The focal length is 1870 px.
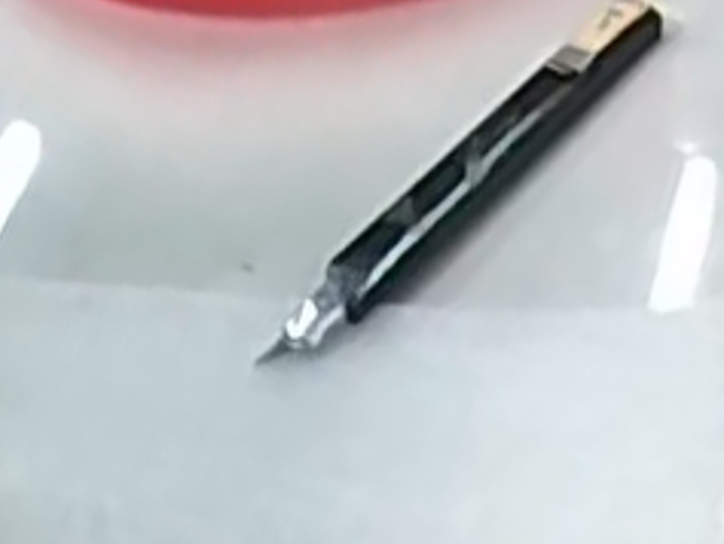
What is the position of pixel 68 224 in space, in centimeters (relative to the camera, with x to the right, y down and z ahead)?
(-7.4, -1.2, 47.1)

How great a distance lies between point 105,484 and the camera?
0.412m

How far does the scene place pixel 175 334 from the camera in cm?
43.6

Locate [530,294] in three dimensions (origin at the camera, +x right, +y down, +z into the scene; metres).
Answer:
(0.038, 0.005, 0.421)

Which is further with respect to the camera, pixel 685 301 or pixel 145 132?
pixel 145 132

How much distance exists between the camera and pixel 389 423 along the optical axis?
1.327 ft

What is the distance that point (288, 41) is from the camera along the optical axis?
1.680 ft

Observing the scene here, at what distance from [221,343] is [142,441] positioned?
1.18 inches

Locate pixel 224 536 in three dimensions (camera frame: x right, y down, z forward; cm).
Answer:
(-2.9, 5.6, 39.6)

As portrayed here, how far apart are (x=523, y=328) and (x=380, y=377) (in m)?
0.034

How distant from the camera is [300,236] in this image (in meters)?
0.457

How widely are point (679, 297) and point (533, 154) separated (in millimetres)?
57

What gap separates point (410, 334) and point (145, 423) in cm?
6.3

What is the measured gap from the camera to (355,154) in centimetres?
47.9

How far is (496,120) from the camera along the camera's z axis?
1.499ft

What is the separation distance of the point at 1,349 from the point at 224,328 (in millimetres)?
54

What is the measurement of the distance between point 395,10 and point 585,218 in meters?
0.106

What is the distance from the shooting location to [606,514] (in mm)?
377

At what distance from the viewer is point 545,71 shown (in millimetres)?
468
